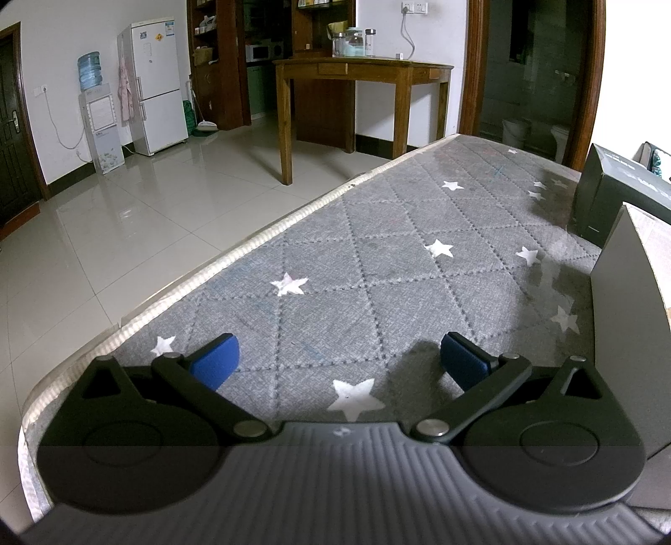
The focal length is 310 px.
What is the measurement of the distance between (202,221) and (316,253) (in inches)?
58.60

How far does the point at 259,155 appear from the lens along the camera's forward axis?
2259 mm

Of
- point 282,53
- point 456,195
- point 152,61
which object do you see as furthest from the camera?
point 282,53

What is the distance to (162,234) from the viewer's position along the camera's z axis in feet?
4.63

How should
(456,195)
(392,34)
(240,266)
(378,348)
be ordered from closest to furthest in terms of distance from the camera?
1. (378,348)
2. (240,266)
3. (456,195)
4. (392,34)

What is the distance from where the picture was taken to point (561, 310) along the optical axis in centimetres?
16.2

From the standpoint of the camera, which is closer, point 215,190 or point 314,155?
point 215,190

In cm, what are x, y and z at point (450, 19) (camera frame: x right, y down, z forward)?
(64.4, -145.2, 135.5)

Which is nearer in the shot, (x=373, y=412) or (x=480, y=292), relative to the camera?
(x=373, y=412)

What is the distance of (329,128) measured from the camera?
2.31m

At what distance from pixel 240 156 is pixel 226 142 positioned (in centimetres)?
50.5

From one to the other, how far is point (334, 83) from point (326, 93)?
0.12m

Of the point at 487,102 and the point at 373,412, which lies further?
the point at 487,102

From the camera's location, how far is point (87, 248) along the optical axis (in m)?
1.33

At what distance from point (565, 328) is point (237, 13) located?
140.21 inches

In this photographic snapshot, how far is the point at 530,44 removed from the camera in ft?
7.69

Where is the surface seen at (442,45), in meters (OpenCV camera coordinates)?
(0.609, -1.313, 1.486)

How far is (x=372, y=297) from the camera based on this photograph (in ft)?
0.58

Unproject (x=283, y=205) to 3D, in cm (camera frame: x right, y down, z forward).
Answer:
(-30.4, -30.5, 160.7)

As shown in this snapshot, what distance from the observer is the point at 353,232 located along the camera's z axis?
23.1cm

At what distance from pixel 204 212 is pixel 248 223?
0.32m

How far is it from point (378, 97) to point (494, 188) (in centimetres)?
193.6

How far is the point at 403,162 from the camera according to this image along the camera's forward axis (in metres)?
0.35
